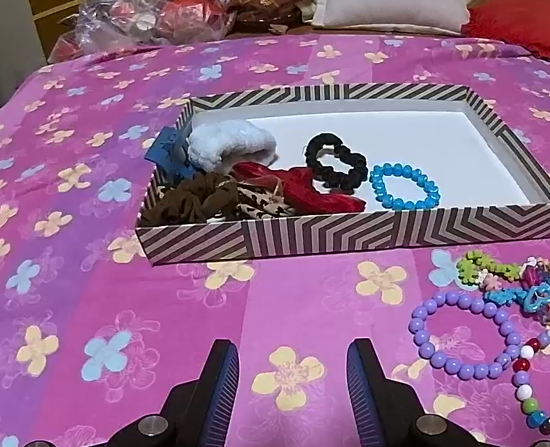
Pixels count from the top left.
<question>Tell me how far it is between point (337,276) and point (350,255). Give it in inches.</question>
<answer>Approx. 0.9 in.</answer>
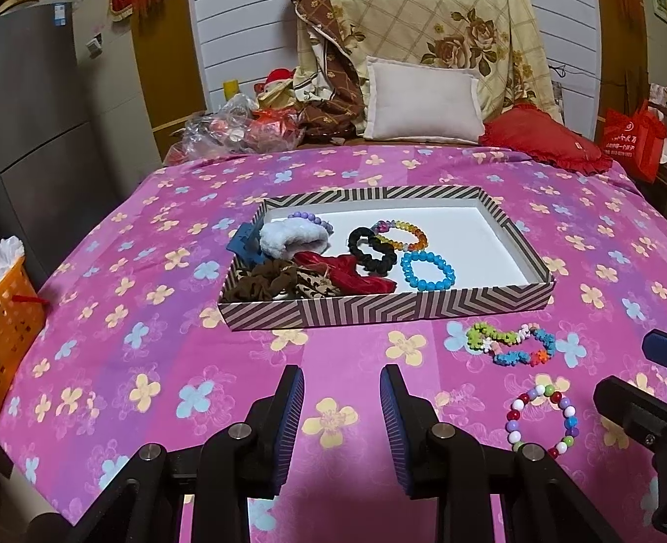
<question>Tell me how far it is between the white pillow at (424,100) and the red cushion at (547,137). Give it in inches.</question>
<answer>Approx. 16.5 in.</answer>
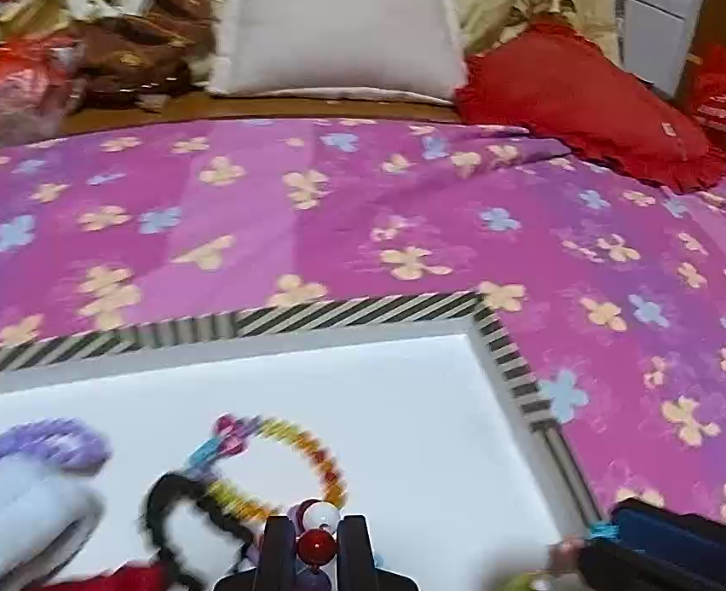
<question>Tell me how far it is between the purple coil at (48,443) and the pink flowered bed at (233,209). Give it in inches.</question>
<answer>Approx. 10.4 in.</answer>
